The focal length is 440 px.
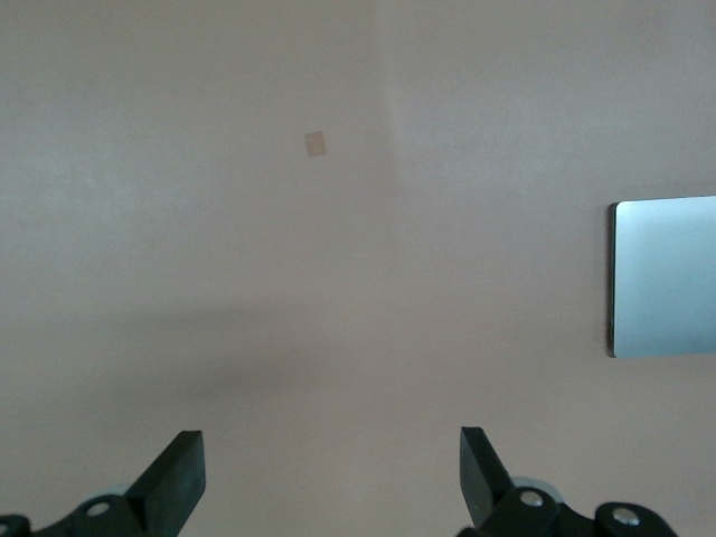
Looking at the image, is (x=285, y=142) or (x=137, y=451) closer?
(x=285, y=142)

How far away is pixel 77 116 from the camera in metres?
0.545

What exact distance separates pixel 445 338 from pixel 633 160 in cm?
33.5

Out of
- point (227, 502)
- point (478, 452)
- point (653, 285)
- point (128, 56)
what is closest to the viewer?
point (478, 452)

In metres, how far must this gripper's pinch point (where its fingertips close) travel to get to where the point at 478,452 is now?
0.059

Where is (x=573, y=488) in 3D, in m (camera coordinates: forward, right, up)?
(0.611, 0.301, -0.306)

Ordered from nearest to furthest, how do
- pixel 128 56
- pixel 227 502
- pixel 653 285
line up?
1. pixel 128 56
2. pixel 653 285
3. pixel 227 502

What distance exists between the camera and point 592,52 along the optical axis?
0.539 m

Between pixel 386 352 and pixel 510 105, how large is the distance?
1.174 feet

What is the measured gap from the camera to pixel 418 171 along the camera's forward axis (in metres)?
0.556

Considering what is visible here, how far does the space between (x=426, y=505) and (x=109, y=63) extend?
0.724 meters

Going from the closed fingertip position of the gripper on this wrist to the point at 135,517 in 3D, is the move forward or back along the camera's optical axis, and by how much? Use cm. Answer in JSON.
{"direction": "back", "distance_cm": 6.1}

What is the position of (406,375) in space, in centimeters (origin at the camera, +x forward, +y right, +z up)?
(58.9, 6.1, -13.9)

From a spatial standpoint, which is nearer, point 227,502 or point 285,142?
point 285,142

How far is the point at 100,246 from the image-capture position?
0.566 metres

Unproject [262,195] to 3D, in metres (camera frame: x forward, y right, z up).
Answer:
(0.559, -0.128, 0.101)

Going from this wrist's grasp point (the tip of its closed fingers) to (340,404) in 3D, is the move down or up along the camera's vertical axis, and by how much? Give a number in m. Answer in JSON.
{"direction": "down", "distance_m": 0.117}

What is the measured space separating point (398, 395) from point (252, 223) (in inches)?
11.94

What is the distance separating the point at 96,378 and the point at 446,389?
0.479 metres

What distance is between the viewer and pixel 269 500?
2.006 feet

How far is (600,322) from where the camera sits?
1.911ft

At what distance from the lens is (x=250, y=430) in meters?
0.598

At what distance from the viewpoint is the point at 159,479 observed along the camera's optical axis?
117 mm

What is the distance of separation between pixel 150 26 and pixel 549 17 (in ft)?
1.625

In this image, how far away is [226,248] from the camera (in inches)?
22.33

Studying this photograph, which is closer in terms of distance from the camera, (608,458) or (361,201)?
(361,201)

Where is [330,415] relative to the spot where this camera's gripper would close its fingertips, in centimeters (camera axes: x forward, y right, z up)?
(43.2, -3.2, -13.3)
